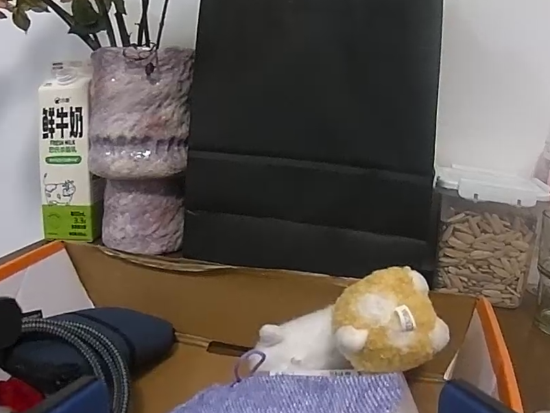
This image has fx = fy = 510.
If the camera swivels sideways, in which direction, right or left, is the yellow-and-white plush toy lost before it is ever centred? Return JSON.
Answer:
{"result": "left"}
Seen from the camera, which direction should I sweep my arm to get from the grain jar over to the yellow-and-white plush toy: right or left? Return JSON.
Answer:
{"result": "left"}
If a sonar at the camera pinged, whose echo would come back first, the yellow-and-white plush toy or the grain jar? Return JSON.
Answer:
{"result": "the yellow-and-white plush toy"}
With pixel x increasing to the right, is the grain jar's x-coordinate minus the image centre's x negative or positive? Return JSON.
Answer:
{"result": "positive"}
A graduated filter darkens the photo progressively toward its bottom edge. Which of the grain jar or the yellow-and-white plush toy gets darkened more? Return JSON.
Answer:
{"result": "the yellow-and-white plush toy"}
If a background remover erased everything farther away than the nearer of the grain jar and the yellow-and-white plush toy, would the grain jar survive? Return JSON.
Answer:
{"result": "no"}
